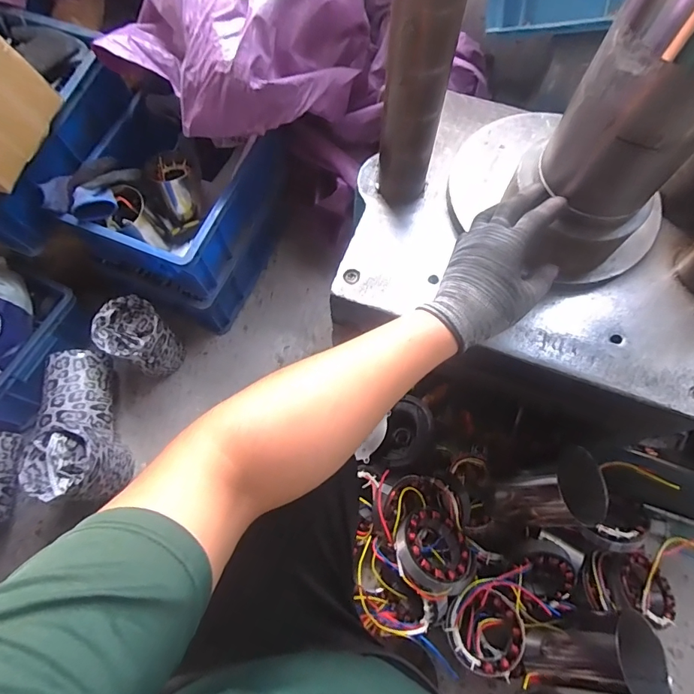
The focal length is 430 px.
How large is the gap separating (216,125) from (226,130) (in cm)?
1.6

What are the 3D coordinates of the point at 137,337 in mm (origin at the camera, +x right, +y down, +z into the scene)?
(-415, -19, 854)

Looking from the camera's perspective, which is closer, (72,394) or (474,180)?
(474,180)

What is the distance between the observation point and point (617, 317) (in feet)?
1.699

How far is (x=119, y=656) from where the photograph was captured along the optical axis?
0.725ft

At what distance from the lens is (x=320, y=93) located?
0.717 m

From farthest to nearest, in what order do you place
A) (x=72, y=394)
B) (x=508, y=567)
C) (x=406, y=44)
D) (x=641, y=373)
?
1. (x=72, y=394)
2. (x=508, y=567)
3. (x=641, y=373)
4. (x=406, y=44)

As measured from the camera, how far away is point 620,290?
0.534 metres

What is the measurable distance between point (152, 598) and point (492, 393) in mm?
774

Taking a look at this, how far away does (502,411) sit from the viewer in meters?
0.892

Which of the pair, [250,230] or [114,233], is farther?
[250,230]

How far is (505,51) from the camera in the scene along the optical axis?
95.1 centimetres

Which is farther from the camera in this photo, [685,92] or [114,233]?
[114,233]

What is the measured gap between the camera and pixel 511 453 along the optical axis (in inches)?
34.50

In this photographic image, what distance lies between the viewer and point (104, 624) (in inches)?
8.80

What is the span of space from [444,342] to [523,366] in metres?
0.547

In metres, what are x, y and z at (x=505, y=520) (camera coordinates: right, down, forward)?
(0.295, 0.325, 0.806)

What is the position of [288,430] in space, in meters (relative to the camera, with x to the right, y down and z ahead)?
(-0.048, 0.068, 0.350)

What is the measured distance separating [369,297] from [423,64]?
247 mm

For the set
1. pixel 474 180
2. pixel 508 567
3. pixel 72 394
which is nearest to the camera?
pixel 474 180

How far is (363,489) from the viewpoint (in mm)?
745

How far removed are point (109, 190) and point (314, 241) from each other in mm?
440

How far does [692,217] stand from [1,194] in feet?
3.223
